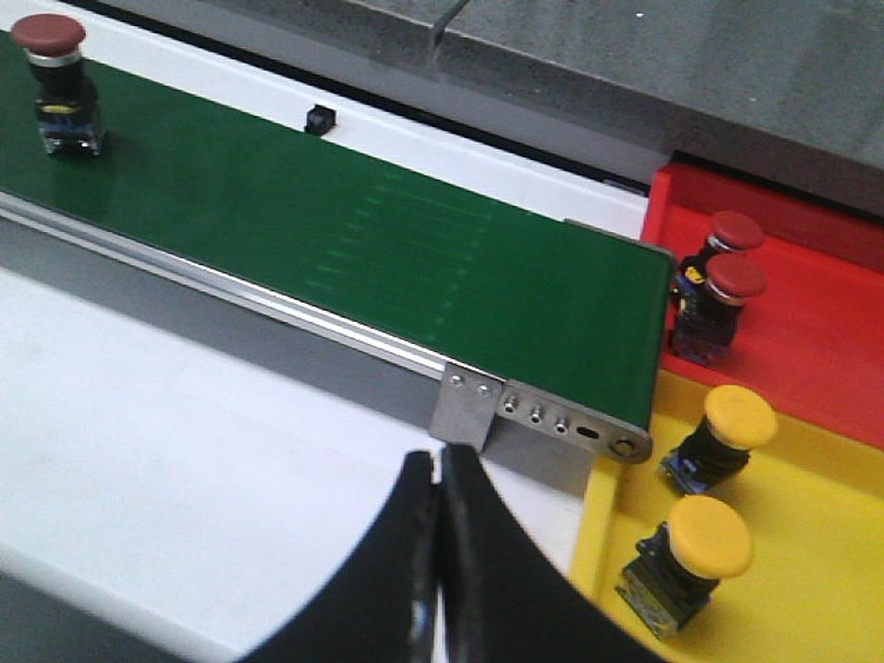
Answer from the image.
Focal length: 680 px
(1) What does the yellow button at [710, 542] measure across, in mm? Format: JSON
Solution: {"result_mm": 34}
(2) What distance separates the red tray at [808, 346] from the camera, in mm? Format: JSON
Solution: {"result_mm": 507}
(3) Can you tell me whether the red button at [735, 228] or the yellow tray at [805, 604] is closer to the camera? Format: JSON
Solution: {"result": "yellow tray"}
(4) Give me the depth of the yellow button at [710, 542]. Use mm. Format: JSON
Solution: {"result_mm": 299}
